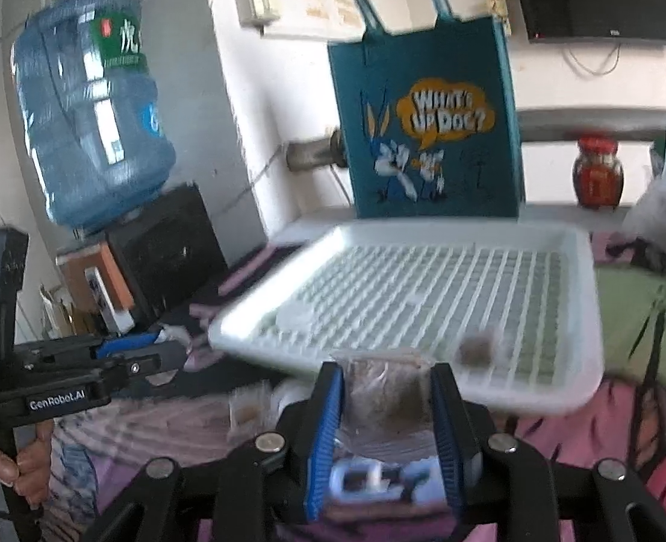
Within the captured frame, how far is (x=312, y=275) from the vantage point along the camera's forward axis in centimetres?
43.1

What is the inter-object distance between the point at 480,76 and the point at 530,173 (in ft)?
3.85

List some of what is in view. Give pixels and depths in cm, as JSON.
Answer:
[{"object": "patterned cloth", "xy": [624, 428], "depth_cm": 15.5}]

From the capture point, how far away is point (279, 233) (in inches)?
25.73

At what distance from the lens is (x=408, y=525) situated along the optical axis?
0.16 meters

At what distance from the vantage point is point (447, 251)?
1.314 ft

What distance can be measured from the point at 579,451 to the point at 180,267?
58.9 cm

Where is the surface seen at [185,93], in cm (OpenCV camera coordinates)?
(-28.2, -32.1, 58.8)

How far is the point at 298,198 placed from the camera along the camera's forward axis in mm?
734

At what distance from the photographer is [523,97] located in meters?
1.28

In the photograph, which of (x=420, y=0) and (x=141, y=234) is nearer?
(x=141, y=234)

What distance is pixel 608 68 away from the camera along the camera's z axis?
102.4cm

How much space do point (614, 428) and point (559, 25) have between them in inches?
59.74

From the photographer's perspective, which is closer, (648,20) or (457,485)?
(457,485)

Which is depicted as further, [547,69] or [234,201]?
[547,69]

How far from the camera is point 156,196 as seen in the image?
571 millimetres

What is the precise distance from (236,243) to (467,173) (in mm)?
443

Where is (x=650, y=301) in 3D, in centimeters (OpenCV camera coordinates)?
(27.6, 2.6, 23.5)
